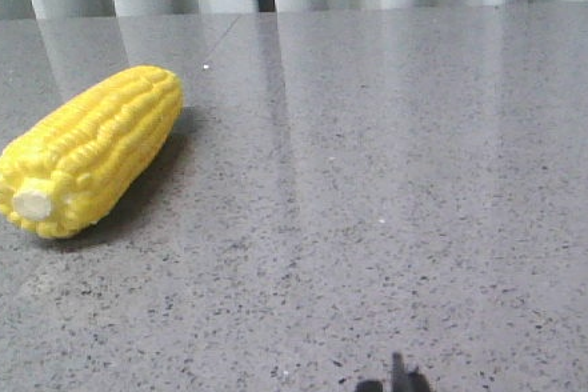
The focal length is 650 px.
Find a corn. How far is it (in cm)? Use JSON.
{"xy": [91, 148], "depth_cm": 28.8}
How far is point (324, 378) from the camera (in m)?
0.217
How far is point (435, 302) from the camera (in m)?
0.250
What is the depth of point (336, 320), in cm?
24.3
